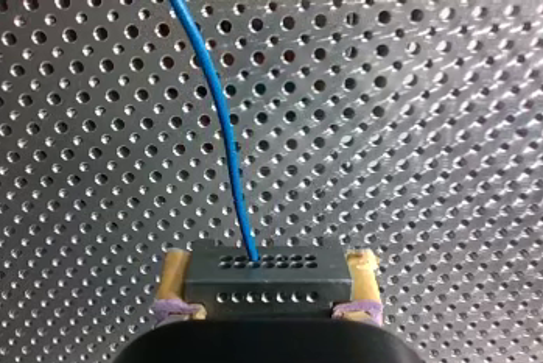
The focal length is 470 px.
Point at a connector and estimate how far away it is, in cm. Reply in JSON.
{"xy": [266, 282], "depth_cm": 9.8}
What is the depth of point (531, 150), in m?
0.323
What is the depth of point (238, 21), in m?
0.289
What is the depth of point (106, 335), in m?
0.400
